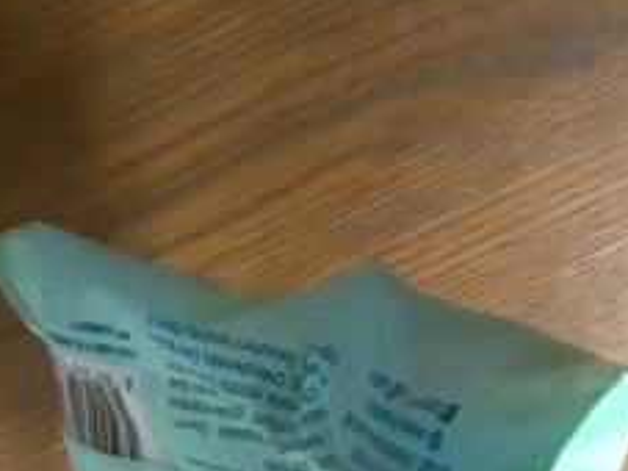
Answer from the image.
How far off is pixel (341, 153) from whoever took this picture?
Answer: 7.5 inches
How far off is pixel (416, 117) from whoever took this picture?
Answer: 7.4 inches
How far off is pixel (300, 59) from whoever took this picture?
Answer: 7.3 inches
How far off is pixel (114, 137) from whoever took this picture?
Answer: 7.5 inches
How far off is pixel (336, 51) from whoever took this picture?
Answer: 7.3 inches
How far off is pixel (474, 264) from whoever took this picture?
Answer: 7.7 inches
